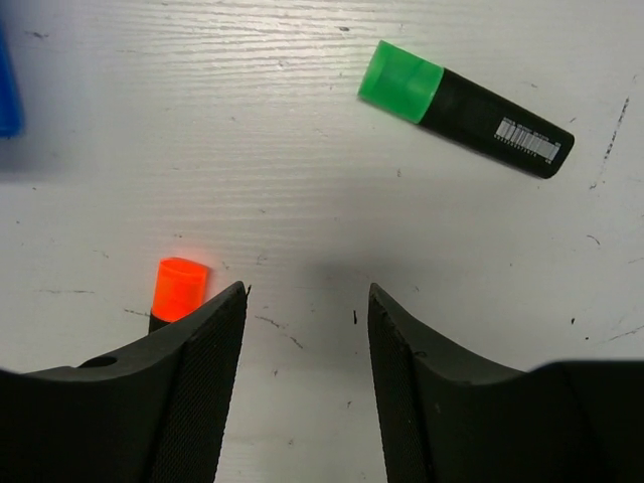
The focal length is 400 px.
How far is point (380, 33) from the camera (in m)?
0.18
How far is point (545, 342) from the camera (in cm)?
23.1
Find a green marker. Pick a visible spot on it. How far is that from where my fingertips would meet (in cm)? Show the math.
Where the fingertips would meet: at (305, 291), depth ≈ 14.9 cm
Green marker: at (408, 86), depth ≈ 17.7 cm
Ahead = object depth − fingertip depth = 17.7 − 14.9 = 2.8 cm
Right of the fingertips ≈ 4.5 cm
Down from the fingertips ≈ -8.9 cm
Total distance = √(ahead² + right² + down²) = √(2.8² + 4.5² + (-8.9)²) = 10.4 cm
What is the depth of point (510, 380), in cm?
4.1
